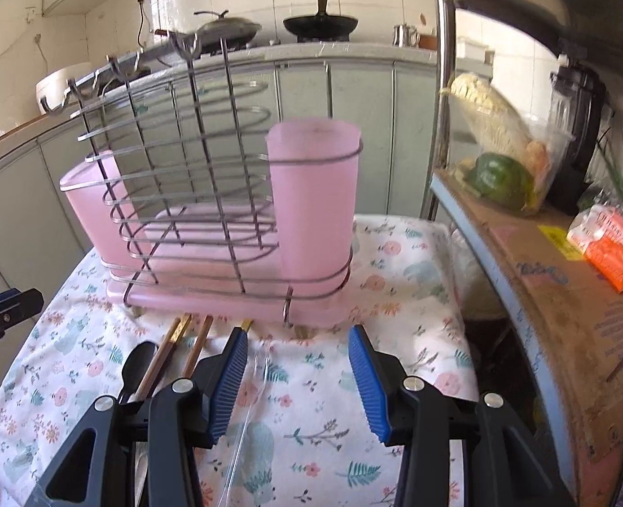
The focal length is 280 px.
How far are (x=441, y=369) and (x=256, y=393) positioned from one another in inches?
6.02

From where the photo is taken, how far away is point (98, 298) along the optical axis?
0.894ft

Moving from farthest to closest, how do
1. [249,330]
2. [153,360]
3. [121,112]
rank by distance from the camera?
[121,112], [249,330], [153,360]

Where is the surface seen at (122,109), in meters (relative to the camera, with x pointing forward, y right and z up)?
(0.814, -0.754, 0.595)

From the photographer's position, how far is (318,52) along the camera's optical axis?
0.72 m

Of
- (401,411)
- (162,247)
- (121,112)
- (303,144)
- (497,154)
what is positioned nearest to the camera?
(401,411)

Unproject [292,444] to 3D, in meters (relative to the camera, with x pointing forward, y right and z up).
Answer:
(0.162, -0.012, -0.135)

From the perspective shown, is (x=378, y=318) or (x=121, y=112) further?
(x=121, y=112)

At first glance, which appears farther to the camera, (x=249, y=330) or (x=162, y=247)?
(x=162, y=247)

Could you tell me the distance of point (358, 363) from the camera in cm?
10.3

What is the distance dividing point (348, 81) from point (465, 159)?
1.869 feet

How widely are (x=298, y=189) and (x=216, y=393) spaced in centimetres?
12.0

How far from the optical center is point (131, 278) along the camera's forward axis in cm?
24.9

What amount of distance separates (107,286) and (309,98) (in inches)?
33.08

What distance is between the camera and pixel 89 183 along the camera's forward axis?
0.558 ft

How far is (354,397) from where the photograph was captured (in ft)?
0.63

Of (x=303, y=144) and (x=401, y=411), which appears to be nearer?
(x=401, y=411)

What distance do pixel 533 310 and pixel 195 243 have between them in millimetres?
364

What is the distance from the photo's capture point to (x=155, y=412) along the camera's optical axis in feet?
0.19

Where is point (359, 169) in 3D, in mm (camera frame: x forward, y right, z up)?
(991, 181, 314)

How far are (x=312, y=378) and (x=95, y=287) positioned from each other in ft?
1.00

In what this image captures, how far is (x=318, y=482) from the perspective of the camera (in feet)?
0.45

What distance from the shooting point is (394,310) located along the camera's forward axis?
0.24 metres
